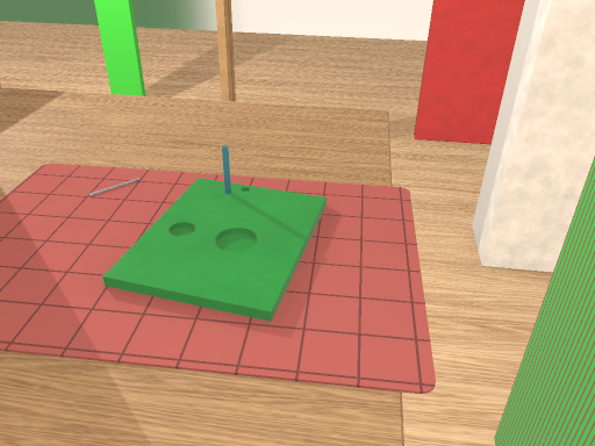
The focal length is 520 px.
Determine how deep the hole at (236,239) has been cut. 0.7 centimeters
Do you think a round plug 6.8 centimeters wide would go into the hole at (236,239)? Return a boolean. False
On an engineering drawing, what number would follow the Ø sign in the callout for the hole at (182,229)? 2.7 centimeters
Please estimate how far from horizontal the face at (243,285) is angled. 0°
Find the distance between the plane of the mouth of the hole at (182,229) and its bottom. 0.6 centimeters
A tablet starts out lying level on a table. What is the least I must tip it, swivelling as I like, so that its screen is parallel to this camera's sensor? 57°
